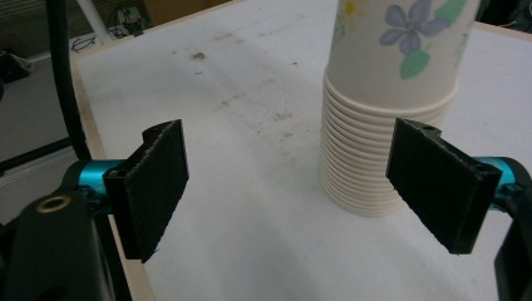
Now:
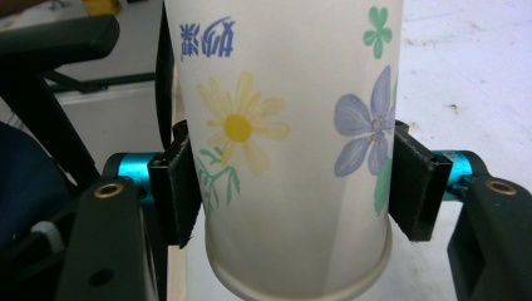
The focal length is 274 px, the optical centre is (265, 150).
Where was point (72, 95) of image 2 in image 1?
out of view
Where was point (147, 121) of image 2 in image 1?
hidden
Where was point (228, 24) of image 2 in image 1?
out of view
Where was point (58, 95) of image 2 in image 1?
out of view
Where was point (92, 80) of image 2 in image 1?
out of view
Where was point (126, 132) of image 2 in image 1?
hidden
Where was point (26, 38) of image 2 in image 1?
out of view
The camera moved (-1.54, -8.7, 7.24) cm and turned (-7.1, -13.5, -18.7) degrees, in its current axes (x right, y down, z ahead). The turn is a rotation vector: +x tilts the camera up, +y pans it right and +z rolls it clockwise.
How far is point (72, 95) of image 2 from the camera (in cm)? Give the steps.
Match in image 1: out of view, so can't triangulate
Depth ≈ 149.0 cm
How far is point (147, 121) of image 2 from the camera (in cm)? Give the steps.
Match in image 1: hidden, so can't triangulate
Depth ≈ 131.2 cm
